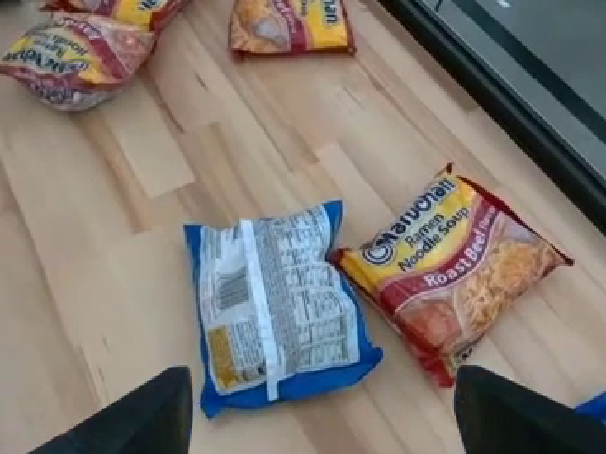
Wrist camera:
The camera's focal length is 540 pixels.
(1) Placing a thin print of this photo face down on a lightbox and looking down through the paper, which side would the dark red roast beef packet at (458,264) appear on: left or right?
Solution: left
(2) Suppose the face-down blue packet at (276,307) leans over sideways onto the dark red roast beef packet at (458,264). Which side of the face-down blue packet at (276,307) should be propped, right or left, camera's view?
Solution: right
